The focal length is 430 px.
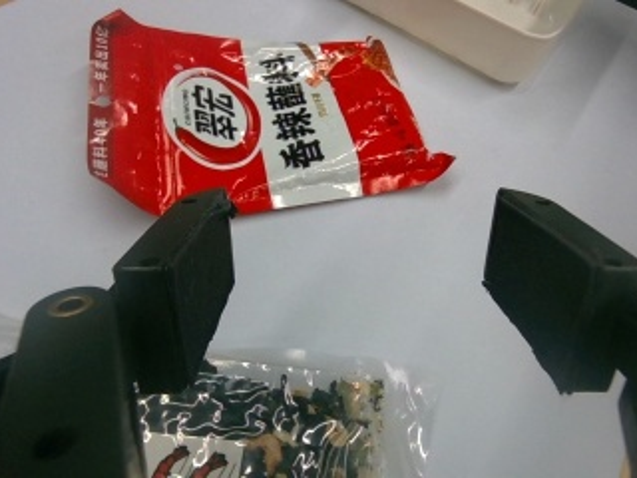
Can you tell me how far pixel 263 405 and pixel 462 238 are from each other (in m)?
0.16

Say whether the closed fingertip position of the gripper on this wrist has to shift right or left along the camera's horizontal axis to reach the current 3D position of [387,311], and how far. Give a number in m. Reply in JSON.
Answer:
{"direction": "right", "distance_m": 0.030}

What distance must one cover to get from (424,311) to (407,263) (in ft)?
0.10

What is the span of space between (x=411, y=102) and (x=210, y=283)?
28.0cm

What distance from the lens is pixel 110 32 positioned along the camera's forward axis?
28.4 centimetres

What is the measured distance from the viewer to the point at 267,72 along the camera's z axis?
31.8cm

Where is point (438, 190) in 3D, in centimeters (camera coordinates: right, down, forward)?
(8.1, -3.3, 28.8)

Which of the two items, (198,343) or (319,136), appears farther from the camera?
(319,136)

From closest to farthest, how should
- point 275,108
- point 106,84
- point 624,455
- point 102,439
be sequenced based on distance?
point 102,439, point 624,455, point 106,84, point 275,108

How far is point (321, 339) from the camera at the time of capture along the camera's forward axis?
0.23 meters

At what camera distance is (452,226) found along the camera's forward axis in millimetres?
275

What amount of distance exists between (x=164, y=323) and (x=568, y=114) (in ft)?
1.21

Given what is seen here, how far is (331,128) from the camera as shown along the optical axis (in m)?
0.29

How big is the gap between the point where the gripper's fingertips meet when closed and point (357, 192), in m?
0.17

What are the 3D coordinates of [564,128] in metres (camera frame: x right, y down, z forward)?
(0.195, -0.087, 0.333)

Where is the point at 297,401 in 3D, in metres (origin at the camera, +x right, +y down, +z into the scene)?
(-0.009, 0.074, 0.196)

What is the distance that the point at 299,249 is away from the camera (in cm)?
25.5

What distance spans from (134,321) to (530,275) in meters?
0.08

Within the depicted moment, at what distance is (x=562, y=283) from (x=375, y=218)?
0.19m

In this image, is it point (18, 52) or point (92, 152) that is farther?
point (18, 52)

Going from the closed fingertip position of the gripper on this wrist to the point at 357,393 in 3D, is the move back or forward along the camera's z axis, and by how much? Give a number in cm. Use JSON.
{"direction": "forward", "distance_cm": 9.7}

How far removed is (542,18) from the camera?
1.298 ft

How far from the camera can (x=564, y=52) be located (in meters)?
0.39

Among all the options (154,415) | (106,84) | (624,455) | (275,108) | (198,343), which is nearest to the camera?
(198,343)

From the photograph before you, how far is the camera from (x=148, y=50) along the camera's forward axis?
29.4 cm

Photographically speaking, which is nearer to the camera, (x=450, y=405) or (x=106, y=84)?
(x=450, y=405)

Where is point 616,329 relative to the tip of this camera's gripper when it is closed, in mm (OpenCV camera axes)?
(45, 21, -33)
